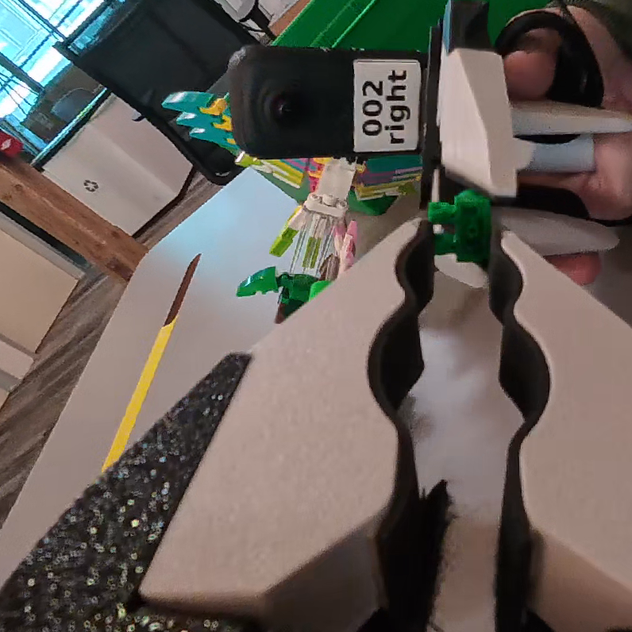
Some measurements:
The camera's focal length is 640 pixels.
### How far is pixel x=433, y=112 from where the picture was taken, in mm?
about 234 mm

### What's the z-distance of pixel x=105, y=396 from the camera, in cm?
about 66.2 cm

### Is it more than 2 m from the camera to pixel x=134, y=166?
yes

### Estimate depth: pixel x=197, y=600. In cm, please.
about 6.8 cm

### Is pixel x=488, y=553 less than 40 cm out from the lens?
yes

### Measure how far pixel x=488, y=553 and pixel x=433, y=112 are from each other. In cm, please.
about 16.2 cm

